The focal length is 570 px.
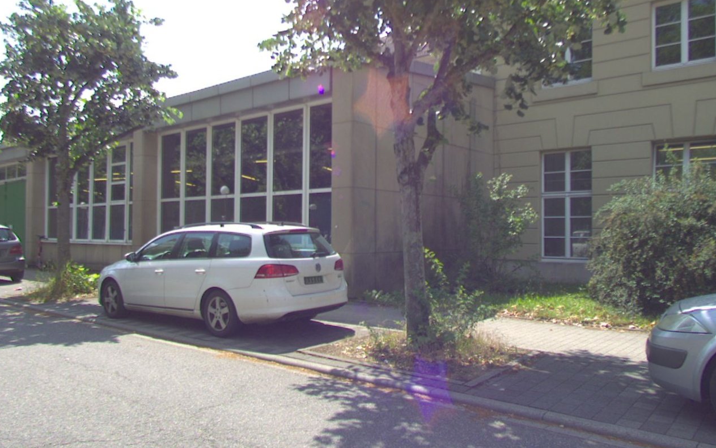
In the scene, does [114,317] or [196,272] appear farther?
[114,317]

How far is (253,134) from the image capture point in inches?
752

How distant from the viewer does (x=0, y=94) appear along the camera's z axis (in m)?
12.3

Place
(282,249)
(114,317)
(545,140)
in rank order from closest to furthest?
(282,249), (114,317), (545,140)

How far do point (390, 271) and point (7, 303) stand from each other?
800 centimetres

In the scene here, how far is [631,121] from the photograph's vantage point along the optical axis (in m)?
13.3

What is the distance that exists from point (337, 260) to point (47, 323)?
5171 mm

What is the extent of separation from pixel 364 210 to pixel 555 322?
4.12 metres

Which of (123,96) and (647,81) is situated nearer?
(123,96)

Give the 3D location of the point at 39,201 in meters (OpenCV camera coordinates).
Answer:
(-11.79, -0.83, 20.61)

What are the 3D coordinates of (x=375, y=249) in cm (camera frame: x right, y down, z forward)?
(34, 50, 1127)

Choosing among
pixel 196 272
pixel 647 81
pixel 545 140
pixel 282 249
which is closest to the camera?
pixel 282 249

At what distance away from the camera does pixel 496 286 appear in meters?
11.2

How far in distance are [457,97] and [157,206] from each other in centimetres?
1145

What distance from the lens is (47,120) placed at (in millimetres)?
13248

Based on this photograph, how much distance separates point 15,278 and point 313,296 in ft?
39.5

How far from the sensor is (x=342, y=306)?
7.65 m

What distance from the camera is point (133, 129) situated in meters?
12.7

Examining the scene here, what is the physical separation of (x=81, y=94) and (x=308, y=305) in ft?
25.6

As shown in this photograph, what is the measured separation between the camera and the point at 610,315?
8.54m

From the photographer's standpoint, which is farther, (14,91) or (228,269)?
(14,91)

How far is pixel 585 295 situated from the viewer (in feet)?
38.6

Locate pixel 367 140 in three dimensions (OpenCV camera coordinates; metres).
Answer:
(0.18, -1.60, 11.08)
